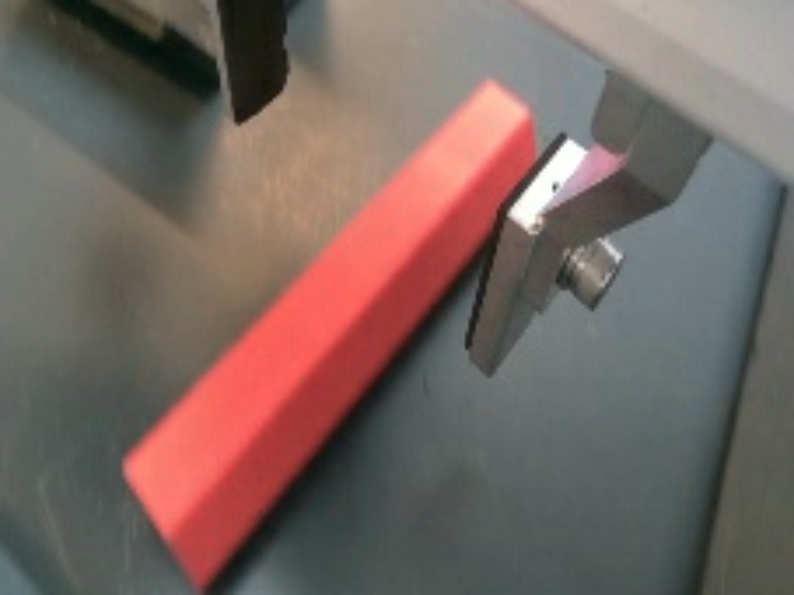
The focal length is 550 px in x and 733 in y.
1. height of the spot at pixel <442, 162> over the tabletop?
Approx. 0.03 m.
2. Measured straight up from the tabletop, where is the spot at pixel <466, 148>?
Approx. 0.03 m.
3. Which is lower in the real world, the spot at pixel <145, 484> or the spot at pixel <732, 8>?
The spot at pixel <145, 484>.
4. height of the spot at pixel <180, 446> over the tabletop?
Approx. 0.03 m.
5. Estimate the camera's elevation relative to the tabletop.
Approx. 0.15 m.
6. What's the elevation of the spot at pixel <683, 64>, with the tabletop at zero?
Approx. 0.11 m.
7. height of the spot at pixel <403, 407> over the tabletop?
Approx. 0.00 m.
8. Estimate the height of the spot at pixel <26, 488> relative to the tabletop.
Approx. 0.00 m.
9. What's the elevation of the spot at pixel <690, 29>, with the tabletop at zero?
Approx. 0.12 m.
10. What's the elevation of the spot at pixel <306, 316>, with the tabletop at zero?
Approx. 0.03 m.
